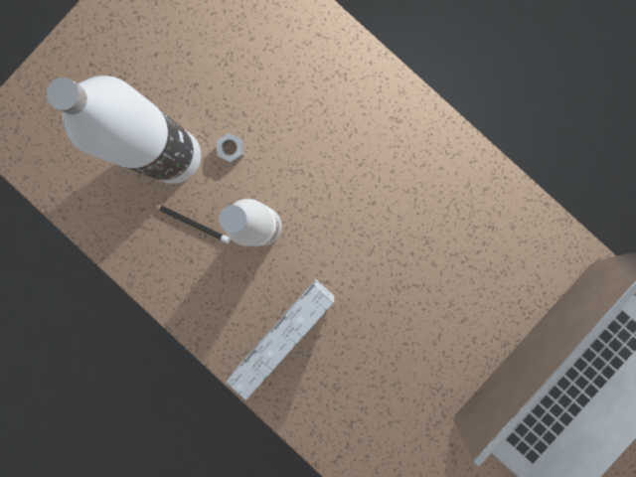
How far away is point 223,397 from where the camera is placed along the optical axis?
158.4 cm

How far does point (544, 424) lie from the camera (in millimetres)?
720

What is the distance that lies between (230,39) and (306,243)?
0.343 metres

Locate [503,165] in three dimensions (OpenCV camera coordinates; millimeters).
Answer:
(287, -113, 737)

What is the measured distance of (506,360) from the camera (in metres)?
0.725

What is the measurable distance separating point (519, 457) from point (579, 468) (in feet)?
0.301

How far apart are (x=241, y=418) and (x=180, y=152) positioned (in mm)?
1175

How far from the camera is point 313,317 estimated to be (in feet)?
2.162

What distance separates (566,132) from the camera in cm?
156.7

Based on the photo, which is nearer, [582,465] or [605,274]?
[605,274]

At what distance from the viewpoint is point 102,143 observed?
0.498 metres

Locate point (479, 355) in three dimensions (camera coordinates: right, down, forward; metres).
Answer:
(0.249, 0.180, 0.736)

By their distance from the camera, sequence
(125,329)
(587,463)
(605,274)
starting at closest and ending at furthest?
(605,274) < (587,463) < (125,329)

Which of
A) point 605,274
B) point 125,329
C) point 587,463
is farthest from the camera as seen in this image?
point 125,329

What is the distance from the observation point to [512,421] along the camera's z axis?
1.742 feet

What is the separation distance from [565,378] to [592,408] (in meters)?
0.061

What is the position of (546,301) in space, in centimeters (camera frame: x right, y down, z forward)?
(35.1, 9.7, 73.4)

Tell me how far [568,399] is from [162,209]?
684 mm

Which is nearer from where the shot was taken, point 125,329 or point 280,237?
point 280,237

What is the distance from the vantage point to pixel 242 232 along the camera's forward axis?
1.781 feet

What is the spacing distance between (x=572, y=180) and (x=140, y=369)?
156.0 centimetres

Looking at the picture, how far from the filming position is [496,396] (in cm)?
63.7
